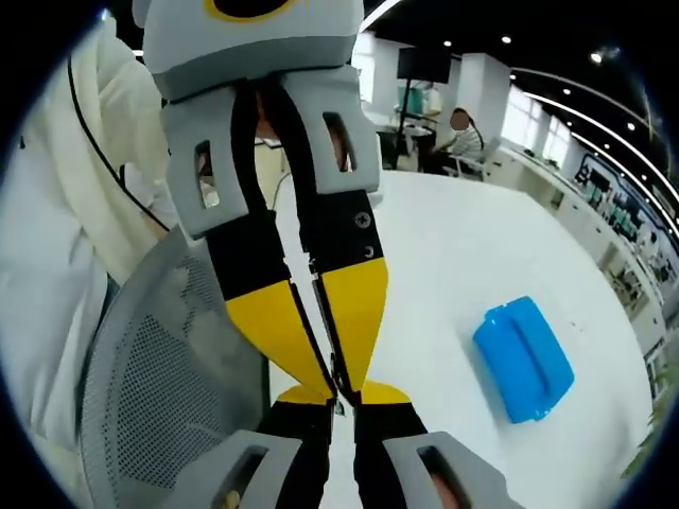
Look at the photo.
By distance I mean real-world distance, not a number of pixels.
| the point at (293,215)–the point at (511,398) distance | 50.7 centimetres |
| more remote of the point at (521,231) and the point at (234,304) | the point at (521,231) |
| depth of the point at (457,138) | 169.8 centimetres |
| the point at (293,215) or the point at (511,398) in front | the point at (511,398) |
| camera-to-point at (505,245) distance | 44.9 centimetres |
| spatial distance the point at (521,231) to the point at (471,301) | 41.6 centimetres |
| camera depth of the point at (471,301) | 32.3 centimetres |
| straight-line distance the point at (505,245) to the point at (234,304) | 58.8 centimetres |
